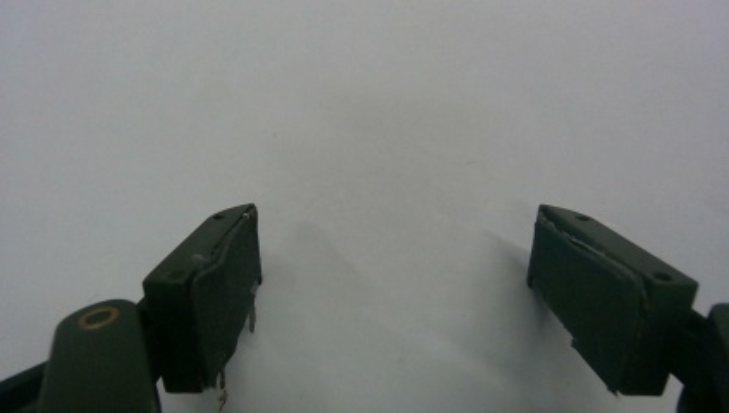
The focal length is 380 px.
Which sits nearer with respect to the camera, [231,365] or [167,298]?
[167,298]

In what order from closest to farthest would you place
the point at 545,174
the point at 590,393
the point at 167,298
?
the point at 167,298
the point at 590,393
the point at 545,174

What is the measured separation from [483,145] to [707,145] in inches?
3.15

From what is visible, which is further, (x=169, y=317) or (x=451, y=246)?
(x=451, y=246)

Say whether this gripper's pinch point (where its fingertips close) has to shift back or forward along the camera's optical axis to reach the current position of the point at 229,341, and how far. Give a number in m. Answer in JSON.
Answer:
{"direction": "back", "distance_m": 0.038}

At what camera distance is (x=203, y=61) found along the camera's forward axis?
152mm

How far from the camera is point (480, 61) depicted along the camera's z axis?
0.499ft

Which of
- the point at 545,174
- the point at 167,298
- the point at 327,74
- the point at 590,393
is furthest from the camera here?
the point at 327,74

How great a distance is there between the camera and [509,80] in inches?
5.78

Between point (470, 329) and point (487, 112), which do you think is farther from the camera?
point (487, 112)

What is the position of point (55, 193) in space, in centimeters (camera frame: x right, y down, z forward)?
(-10.1, -0.4, 12.1)

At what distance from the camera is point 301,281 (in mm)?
109

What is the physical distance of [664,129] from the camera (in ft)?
0.444

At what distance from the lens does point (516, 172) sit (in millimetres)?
126

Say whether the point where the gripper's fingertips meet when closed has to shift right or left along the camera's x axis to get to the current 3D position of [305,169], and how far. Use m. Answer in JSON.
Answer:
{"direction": "left", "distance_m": 0.029}

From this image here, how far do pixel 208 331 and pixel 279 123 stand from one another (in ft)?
0.287

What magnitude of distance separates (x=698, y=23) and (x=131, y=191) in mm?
242

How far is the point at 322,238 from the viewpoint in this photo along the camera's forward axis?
0.115 metres

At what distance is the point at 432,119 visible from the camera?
0.137m

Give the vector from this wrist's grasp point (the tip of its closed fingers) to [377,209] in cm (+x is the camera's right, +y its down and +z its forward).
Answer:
(-0.5, -0.6, 0.8)

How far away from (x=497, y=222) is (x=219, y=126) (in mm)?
102

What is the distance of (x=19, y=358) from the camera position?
9.8cm

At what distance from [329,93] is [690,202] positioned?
129 millimetres

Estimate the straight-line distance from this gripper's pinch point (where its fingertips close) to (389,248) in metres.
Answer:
0.007

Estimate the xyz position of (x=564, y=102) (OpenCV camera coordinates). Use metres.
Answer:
(0.076, -0.039, 0.141)

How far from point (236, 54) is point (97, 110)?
56 millimetres

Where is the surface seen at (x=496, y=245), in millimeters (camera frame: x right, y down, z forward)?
(40, 12, 114)
